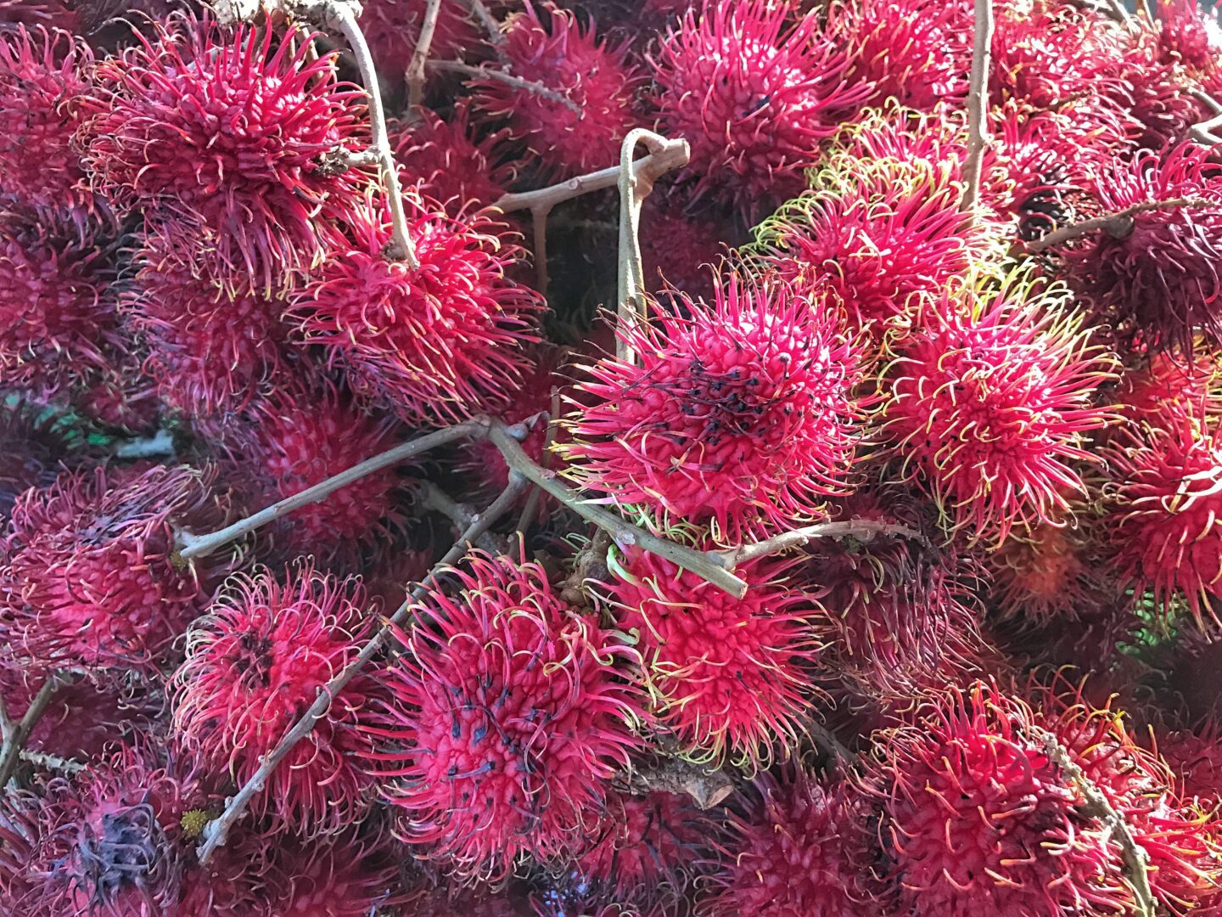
Looking at the picture, what's the actual width of the sunlit rambutan at column 504, row 719 in metres? Digits only.
Answer:
0.05
Give the 3D distance separating the sunlit rambutan at column 504, row 719 and the thin brown stick at column 347, row 672. Answer in metres. Digits only.
Answer:
0.04
How long is the thin brown stick at column 347, row 672 in reality in metres? Digits only.
Answer:
0.10
